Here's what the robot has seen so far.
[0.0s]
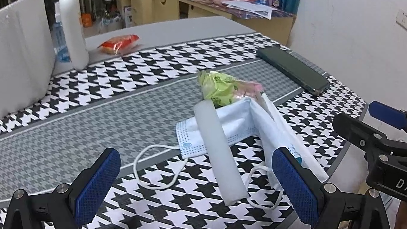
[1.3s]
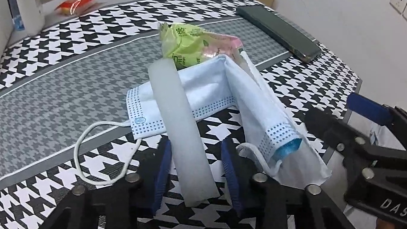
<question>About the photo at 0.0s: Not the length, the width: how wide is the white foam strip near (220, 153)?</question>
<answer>22 mm</answer>
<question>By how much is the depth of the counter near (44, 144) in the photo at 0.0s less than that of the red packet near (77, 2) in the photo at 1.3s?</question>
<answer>67 mm</answer>
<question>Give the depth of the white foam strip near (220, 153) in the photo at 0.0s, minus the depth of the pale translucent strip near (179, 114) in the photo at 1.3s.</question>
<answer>41 mm</answer>
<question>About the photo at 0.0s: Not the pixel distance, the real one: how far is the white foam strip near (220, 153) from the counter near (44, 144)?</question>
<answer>209 mm</answer>
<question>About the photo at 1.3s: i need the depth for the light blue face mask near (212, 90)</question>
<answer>145 mm</answer>
